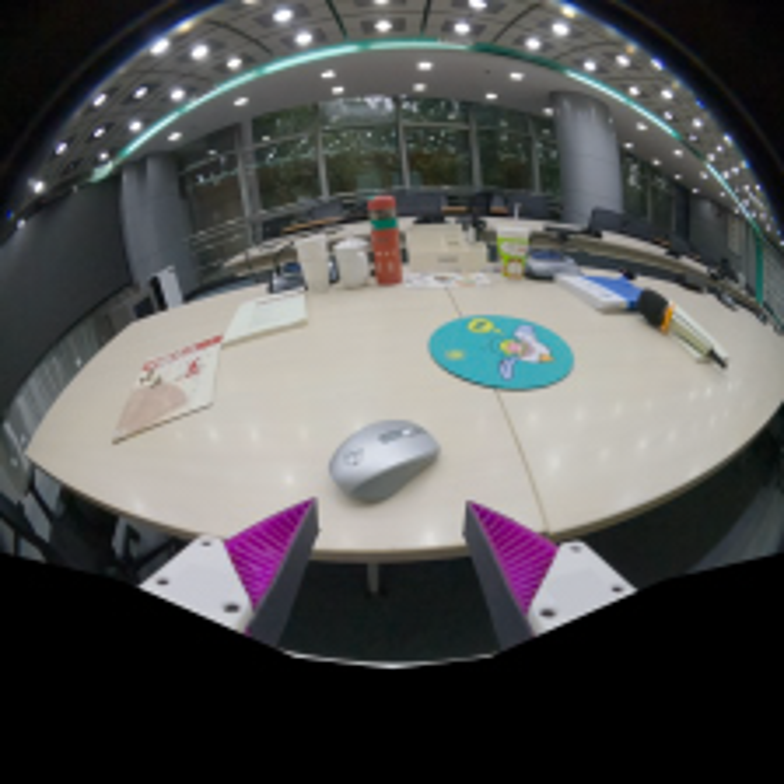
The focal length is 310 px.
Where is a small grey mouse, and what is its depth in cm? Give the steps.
Pixel: (379, 460)
Edge pixels: (357, 434), (404, 481)
Size in the image = √((404 − 357)² + (481 − 434)²) = 66 px
Real size ≈ 5.6 cm
Distance from the camera = focal length × real size / size in the image = 310 × 5.6 / 66 = 26.3 cm
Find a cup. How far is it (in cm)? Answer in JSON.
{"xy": [313, 250], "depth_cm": 66.1}
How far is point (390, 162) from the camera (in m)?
4.154
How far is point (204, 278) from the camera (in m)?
4.737
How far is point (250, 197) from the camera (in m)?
4.056
